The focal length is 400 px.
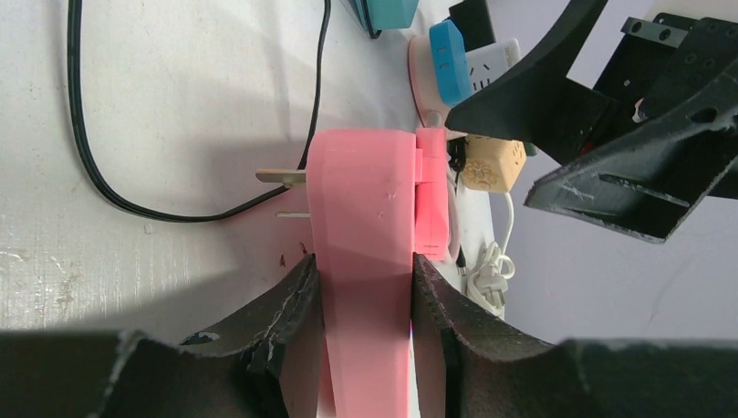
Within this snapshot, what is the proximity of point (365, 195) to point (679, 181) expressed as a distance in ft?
0.498

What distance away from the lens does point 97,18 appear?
0.386 ft

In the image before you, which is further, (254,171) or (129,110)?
(254,171)

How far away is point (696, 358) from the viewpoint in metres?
0.031

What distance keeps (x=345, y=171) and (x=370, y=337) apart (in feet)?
0.188

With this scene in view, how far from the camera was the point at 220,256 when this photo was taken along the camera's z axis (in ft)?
0.409

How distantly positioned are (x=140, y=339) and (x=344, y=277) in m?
0.086

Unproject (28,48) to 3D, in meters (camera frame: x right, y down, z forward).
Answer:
(-0.089, -0.042, 0.104)

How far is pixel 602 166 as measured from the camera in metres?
0.168

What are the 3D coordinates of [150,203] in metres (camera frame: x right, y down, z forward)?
(-0.063, -0.001, 0.114)

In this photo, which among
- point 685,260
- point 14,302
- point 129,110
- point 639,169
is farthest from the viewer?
point 685,260

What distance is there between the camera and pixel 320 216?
114mm

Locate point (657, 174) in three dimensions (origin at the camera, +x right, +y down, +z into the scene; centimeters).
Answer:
(13.0, -1.5, 17.6)

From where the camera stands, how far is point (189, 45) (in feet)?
0.448

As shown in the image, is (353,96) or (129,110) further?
(353,96)

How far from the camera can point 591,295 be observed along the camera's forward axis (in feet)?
1.926

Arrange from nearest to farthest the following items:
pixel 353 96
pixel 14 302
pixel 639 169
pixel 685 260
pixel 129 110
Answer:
1. pixel 14 302
2. pixel 129 110
3. pixel 639 169
4. pixel 353 96
5. pixel 685 260

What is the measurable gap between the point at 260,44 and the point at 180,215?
0.080 m

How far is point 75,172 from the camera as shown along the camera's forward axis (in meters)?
0.104

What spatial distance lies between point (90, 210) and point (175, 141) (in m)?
0.032

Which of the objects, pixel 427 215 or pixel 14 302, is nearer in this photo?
pixel 14 302

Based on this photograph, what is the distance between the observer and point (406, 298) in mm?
124

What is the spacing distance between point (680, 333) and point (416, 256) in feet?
1.975
